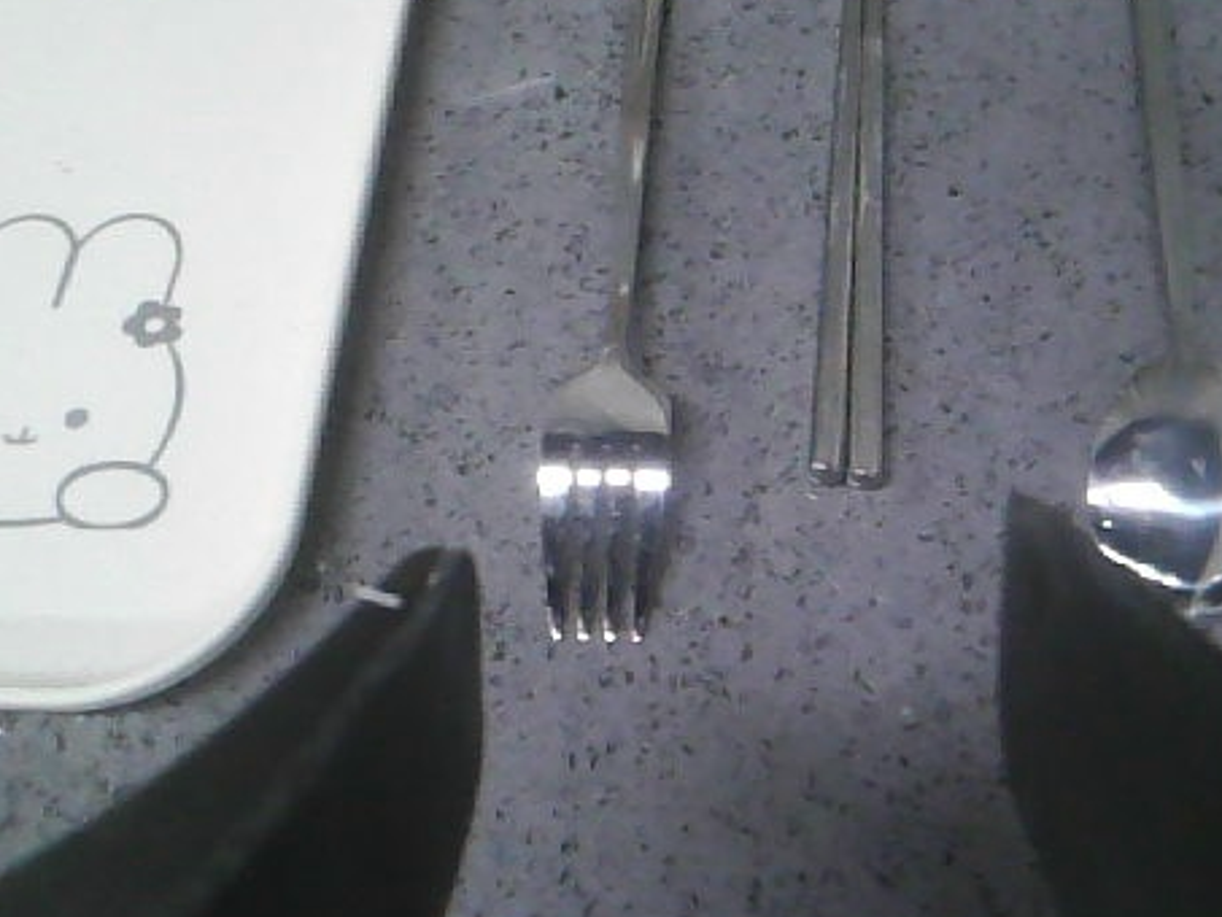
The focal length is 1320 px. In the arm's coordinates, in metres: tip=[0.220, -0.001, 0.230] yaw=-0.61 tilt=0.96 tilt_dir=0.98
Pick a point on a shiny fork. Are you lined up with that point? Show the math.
Shiny fork: at (627, 360)
Spot straight below the gripper: (784, 897)
Offset right in the image ≈ -0.029 m
Offset up in the image ≈ 0.098 m
Image right, in the arm's axes = (cos(yaw), sin(yaw)) = (cos(-0.61), sin(-0.61)) = (0.820, -0.573)
Image up, in the arm's axes = (-sin(yaw), cos(yaw)) = (0.573, 0.820)
Move = offset right × image right + offset up × image up = -0.029 × (0.820, -0.573) + 0.098 × (0.573, 0.820) = (0.032, 0.097) m
Target = tip + move = (0.220, -0.001) + (0.032, 0.097) = (0.252, 0.096) m
Distance to move = √(0.032² + 0.097²) = 0.102 m
Lined up (within 0.02 m)? 0.102 ≥ 0.02, so no
